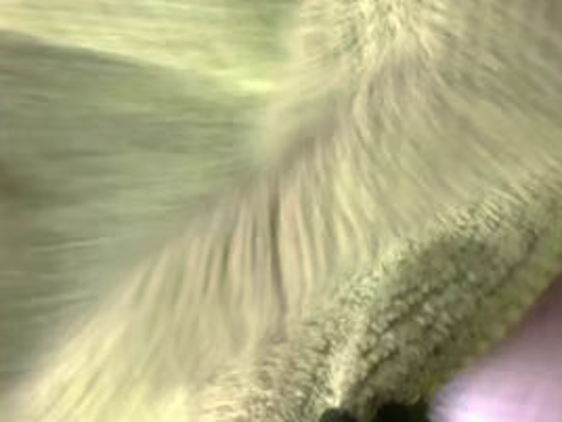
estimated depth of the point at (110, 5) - 18.3 centimetres
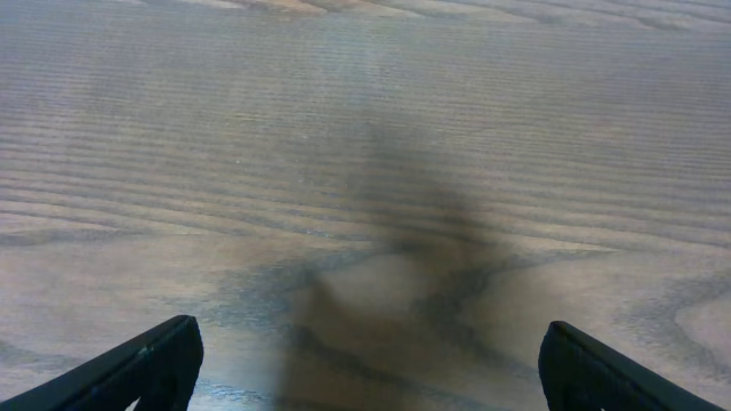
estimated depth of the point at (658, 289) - 19.1 centimetres
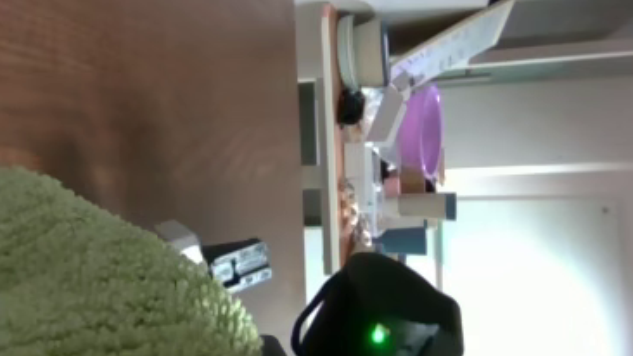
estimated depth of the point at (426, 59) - 167.1 centimetres
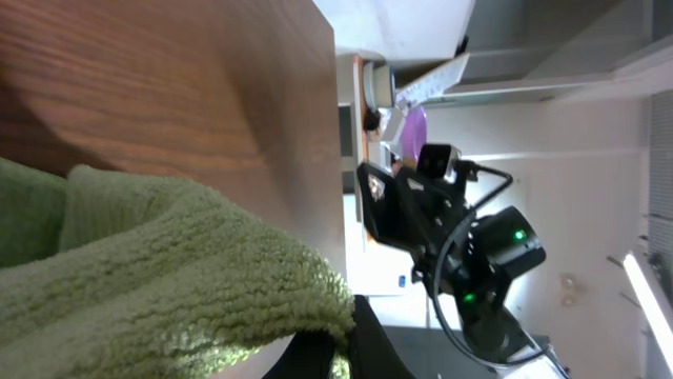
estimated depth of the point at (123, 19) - 26.2 centimetres
